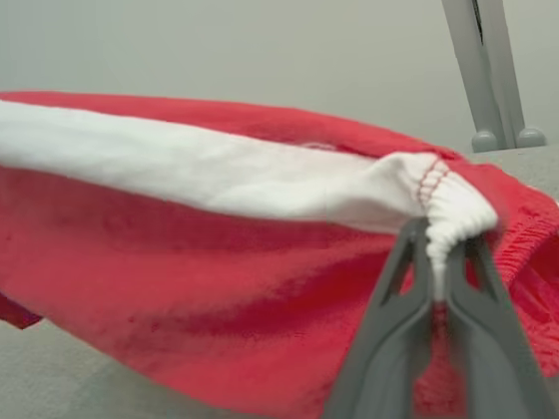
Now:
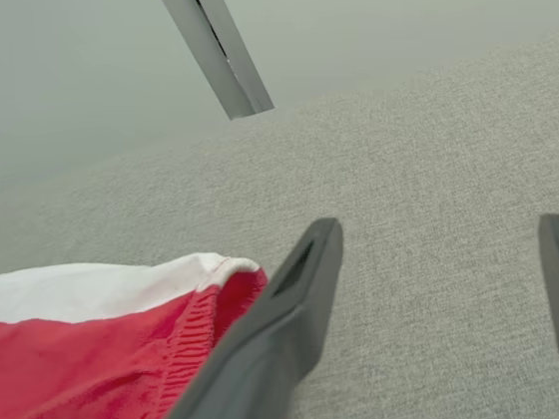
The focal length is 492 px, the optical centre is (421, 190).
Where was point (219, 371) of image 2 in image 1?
on the gripper
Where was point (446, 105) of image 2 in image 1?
out of view
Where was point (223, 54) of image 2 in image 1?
[486, 64]
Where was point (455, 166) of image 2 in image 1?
out of view
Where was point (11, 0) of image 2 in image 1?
out of view
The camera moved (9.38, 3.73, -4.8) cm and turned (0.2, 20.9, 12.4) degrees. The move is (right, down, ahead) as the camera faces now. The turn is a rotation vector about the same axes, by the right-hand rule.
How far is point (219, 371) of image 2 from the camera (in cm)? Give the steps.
Match in image 1: it moves with the camera, so can't triangulate
Depth by eye ≈ 7.0 cm
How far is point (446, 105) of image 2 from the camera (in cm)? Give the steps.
Match in image 1: out of view, so can't triangulate
Depth by eye ≈ 36.2 cm
